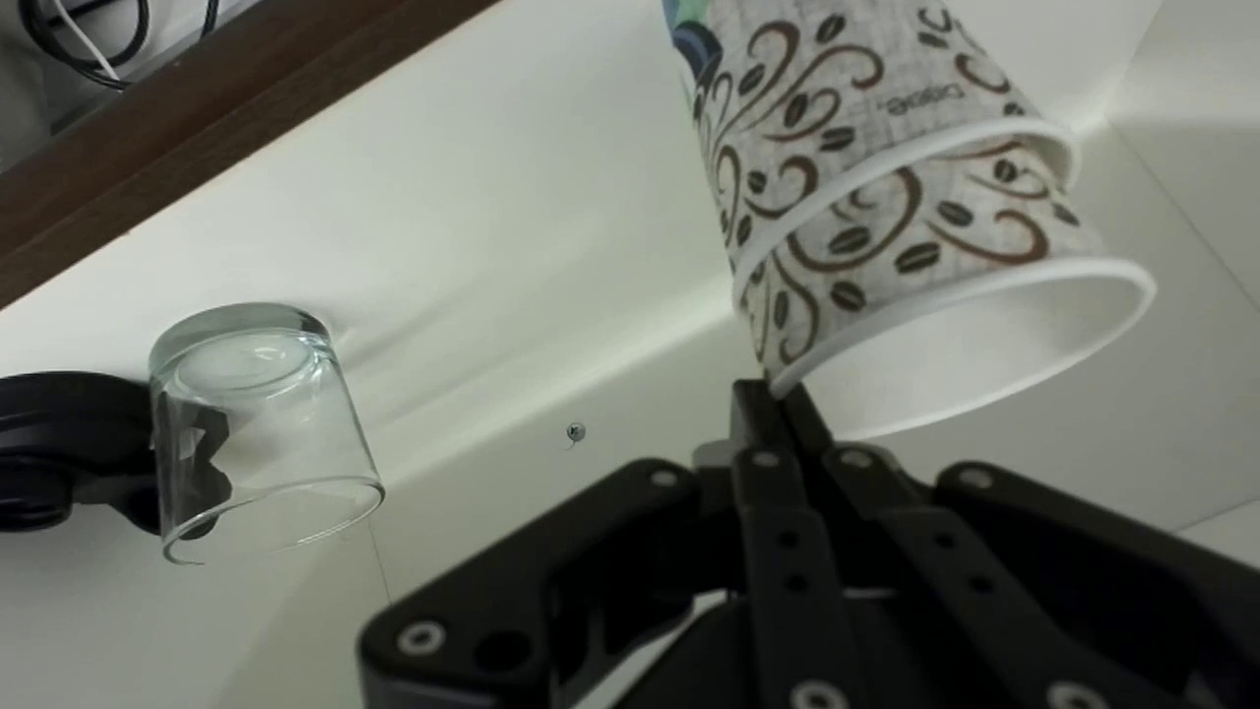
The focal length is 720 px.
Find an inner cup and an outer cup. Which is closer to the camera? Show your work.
Inner cup: at (973, 341), depth ≈ 18.5 cm
Outer cup: at (942, 291), depth ≈ 13.0 cm
Compare the depths: 13.0 < 18.5
Closer: outer cup
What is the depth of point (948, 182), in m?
0.138
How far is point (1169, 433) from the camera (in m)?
0.397
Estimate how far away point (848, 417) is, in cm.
19.4
